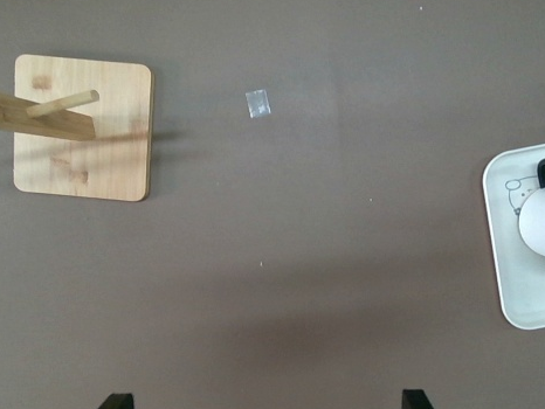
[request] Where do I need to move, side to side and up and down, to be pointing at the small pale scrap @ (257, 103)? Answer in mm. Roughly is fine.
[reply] Adjust 39mm to the left and 178mm up.
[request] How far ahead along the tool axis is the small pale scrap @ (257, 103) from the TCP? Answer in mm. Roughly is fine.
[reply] I'd say 379mm.
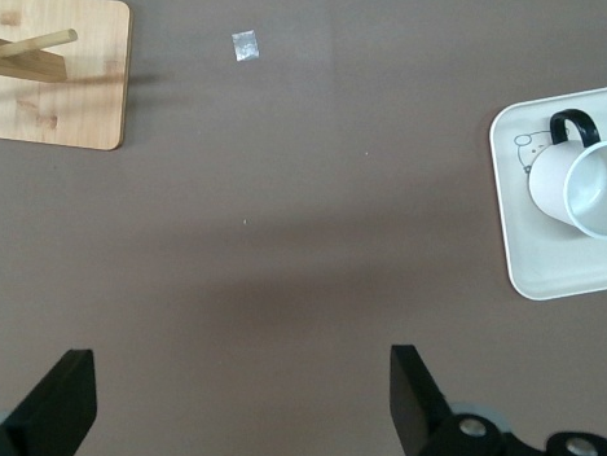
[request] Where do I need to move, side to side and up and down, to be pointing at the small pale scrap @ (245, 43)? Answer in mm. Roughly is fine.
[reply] Adjust 24mm to the left and 162mm up.
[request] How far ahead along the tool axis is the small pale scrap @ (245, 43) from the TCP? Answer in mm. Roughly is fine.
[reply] I'd say 385mm.
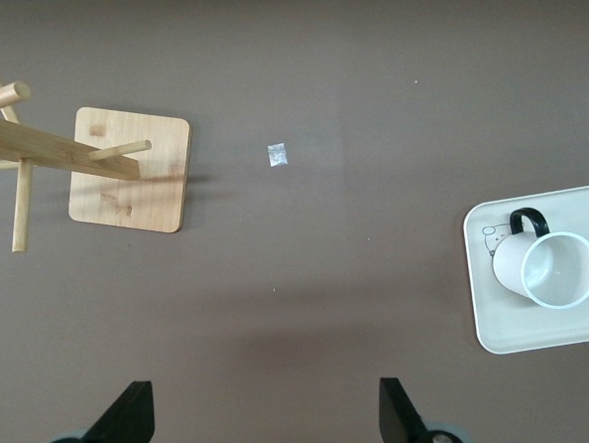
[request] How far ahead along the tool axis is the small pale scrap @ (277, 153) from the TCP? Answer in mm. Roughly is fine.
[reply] I'd say 384mm.
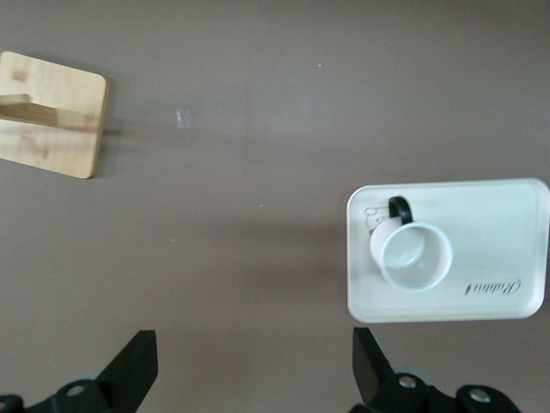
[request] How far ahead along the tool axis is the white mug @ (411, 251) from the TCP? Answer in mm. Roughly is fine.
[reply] I'd say 350mm.
